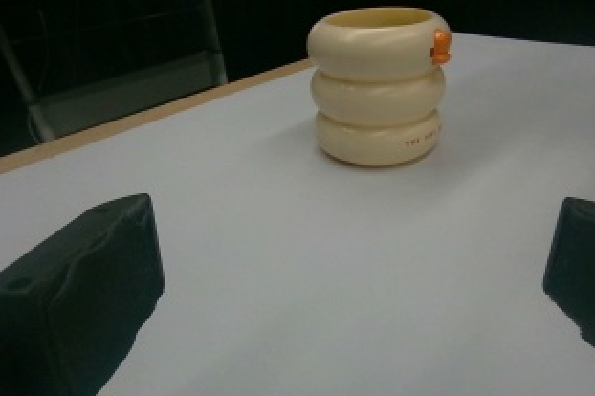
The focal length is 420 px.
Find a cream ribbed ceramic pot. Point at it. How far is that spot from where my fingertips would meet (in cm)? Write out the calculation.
Where the fingertips would meet: at (360, 237), depth ≈ 11.2 cm
Cream ribbed ceramic pot: at (377, 48), depth ≈ 27.1 cm
Ahead = object depth − fingertip depth = 27.1 − 11.2 = 15.9 cm
Right of the fingertips ≈ 2.6 cm
Down from the fingertips ≈ -12.1 cm
Distance = √(ahead² + right² + down²) = √(15.9² + 2.6² + (-12.1)²) = 20.1 cm
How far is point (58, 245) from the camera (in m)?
0.071
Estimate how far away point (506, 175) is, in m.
0.308
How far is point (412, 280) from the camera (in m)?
0.227
